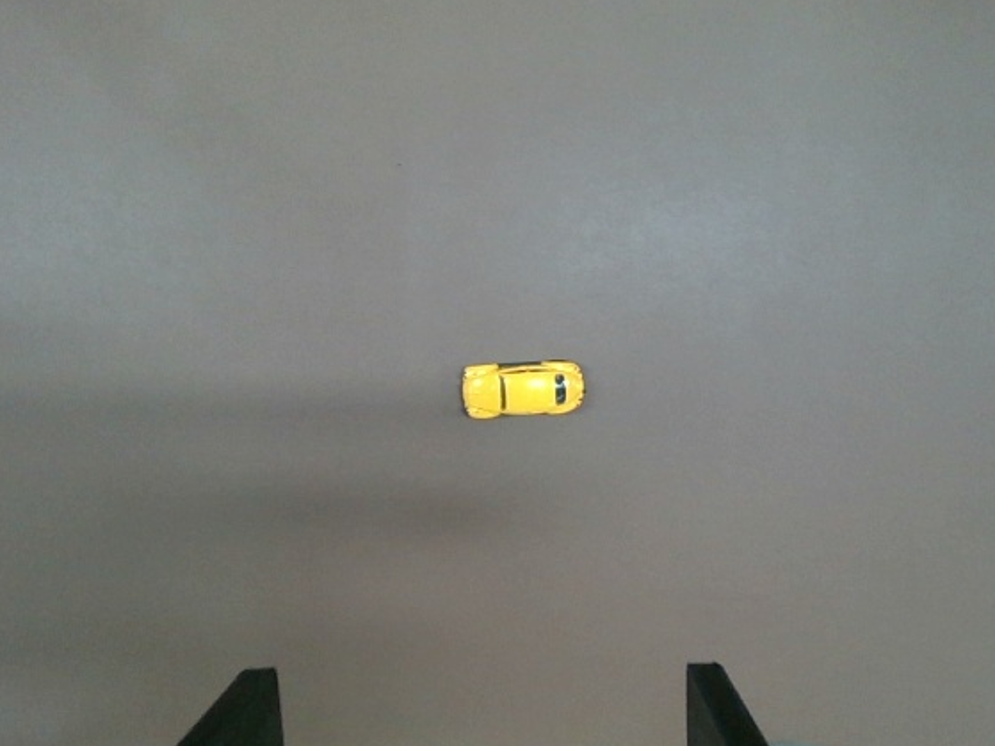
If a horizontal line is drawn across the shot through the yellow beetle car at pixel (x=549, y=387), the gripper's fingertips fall below it.
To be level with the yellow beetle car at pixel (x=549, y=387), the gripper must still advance 42.9 centimeters.
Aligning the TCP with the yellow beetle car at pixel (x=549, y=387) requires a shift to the right.
